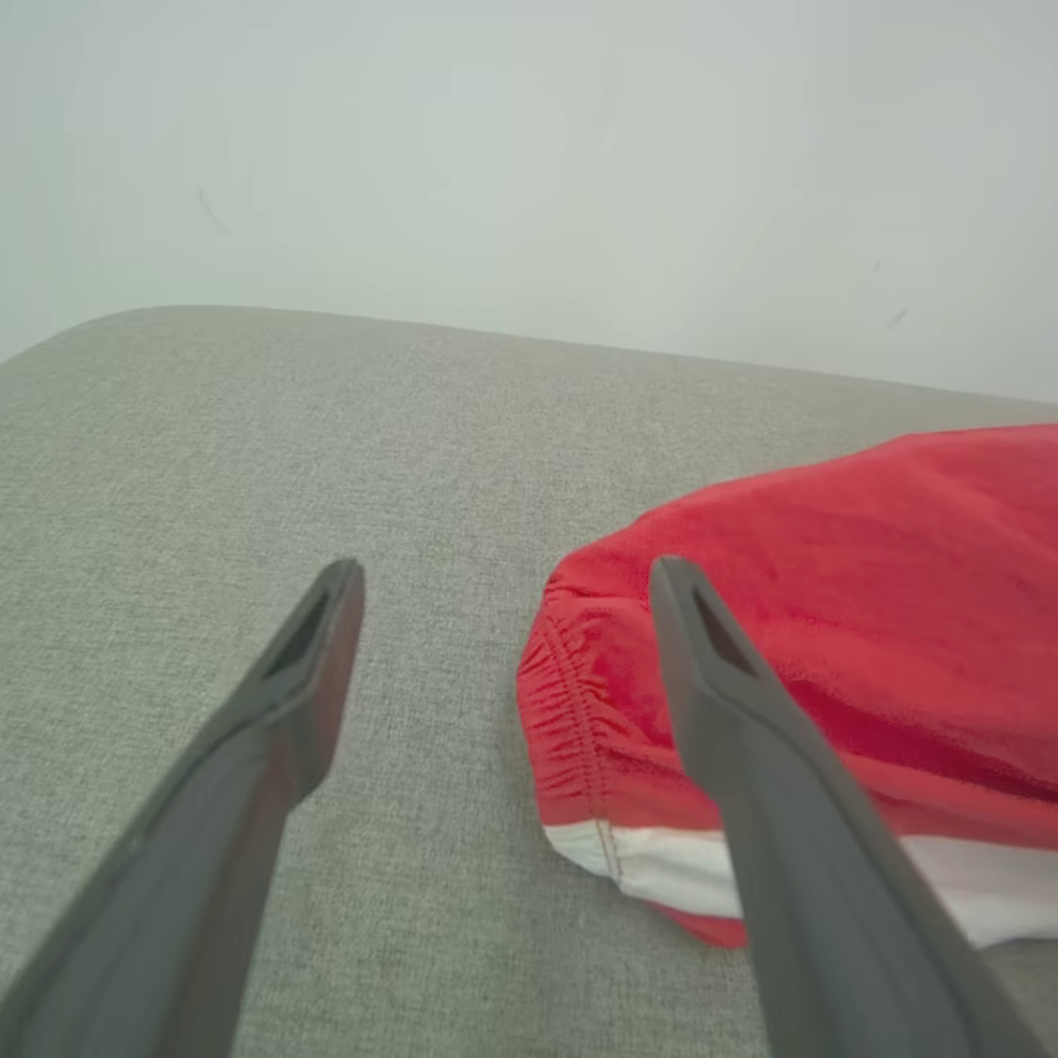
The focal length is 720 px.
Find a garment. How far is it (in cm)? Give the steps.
Position in the image: (970, 619)
Endpoints: (955, 430), (1001, 941)
Apparent span = √((1001 - 955)² + (941 - 430)²) = 513 px
Actual span ≈ 12.9 cm
Depth = focal length · actual span / apparent span = 720 · 12.9 / 513 = 18.1 cm
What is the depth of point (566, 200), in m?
0.561
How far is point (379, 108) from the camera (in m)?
0.540
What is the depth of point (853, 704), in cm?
16.5
